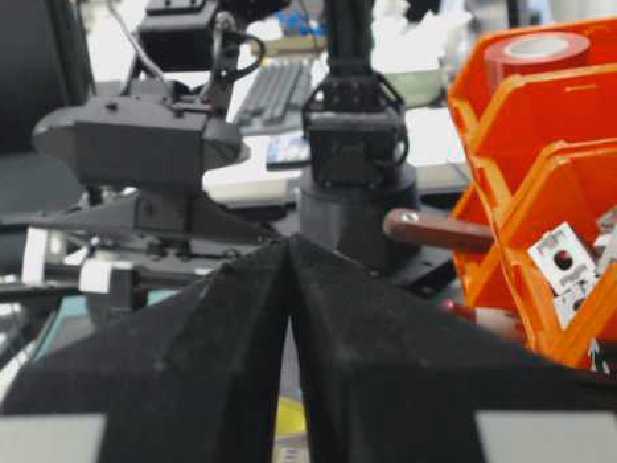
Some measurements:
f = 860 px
Okay, the keyboard located at (276, 93) versus point (214, 7): which one's closer to the camera?
Answer: Should be point (214, 7).
How far is point (214, 7) to the keyboard located at (276, 93)?
Answer: It comes to 72.7 cm.
Which would the camera see as farther away: point (283, 147) or point (148, 66)?
Answer: Point (283, 147) is the farther one.
Estimate the distance between the camera and point (119, 125).
Answer: Around 45.0 cm.
Of the two, point (498, 184) and point (583, 160), which is closest to the camera?
Answer: Looks like point (583, 160).
Along the viewing direction, how far away is point (391, 0)?
Answer: Roughly 131.3 cm.
